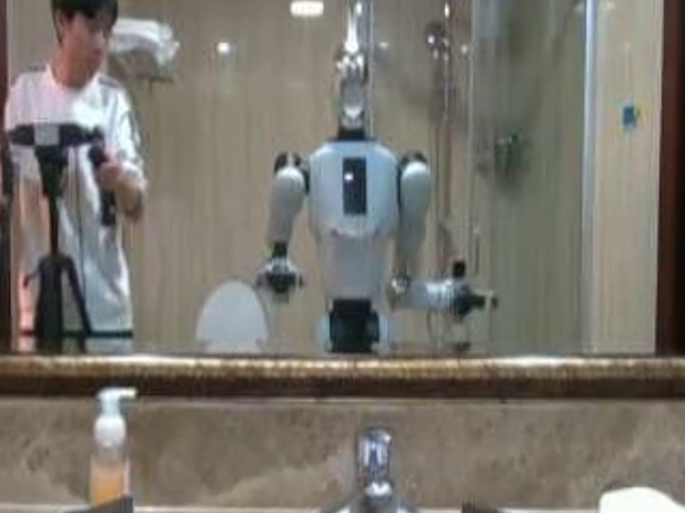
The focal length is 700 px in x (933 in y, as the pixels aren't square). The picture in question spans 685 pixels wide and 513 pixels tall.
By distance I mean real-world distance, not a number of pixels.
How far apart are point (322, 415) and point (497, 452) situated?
0.275 m

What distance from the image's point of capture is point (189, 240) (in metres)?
3.540

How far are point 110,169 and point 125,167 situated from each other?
0.161ft

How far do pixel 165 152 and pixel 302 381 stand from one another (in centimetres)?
267.0

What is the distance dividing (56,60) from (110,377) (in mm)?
1314

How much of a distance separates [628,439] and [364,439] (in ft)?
1.408

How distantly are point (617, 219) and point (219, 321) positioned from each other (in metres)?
1.659

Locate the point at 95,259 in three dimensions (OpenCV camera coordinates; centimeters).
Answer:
(-79.0, 0.6, 211.0)

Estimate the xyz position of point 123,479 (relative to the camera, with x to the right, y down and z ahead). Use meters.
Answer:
(-0.310, 0.235, 0.929)

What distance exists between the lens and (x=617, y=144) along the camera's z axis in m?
2.692

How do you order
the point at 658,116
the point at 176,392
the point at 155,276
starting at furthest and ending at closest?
the point at 155,276, the point at 658,116, the point at 176,392

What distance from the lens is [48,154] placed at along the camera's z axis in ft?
6.534

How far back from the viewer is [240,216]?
3.574m

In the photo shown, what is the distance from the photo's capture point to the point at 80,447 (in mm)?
1026

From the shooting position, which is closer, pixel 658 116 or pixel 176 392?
pixel 176 392

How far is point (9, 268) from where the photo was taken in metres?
2.064

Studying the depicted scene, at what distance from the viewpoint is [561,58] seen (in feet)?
9.950

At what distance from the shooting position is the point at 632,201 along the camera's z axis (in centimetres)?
257.6

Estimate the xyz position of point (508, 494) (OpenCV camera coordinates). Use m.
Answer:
(0.251, 0.278, 1.095)

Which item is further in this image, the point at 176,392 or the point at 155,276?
the point at 155,276

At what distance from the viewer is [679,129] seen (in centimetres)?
231.8

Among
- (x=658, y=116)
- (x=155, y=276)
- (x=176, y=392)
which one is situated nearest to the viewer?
(x=176, y=392)
